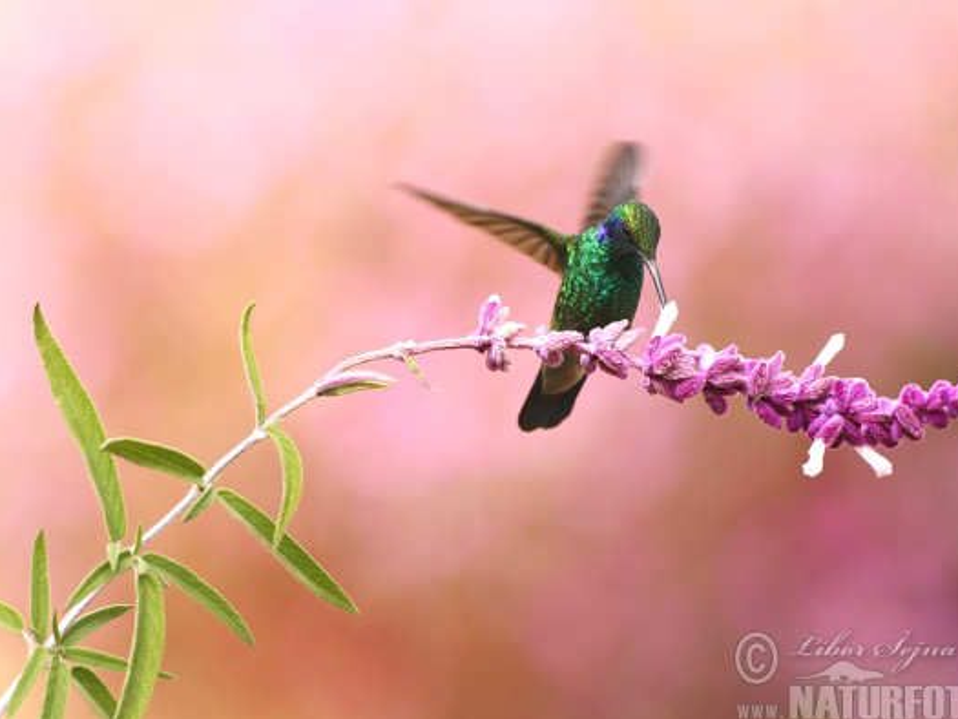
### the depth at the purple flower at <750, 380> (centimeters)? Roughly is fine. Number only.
54

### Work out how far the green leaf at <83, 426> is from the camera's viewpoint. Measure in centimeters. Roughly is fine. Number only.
53

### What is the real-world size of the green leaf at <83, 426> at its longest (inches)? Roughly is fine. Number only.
3

